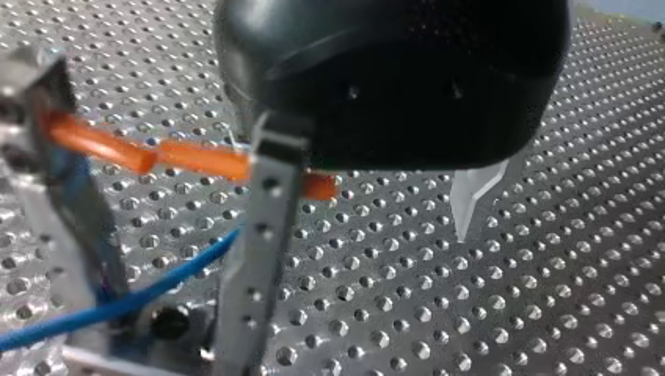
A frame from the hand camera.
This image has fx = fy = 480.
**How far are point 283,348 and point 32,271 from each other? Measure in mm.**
Somewhere around 117 mm.

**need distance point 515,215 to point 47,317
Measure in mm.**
About 260 mm apart.

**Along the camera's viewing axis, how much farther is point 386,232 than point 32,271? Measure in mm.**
Something like 60 mm.

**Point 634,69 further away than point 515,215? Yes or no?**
Yes

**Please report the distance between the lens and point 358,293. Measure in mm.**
Roughly 240 mm.

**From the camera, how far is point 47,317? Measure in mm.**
About 200 mm from the camera.

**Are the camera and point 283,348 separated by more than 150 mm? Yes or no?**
Yes

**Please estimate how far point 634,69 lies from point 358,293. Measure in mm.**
Best guess: 452 mm.

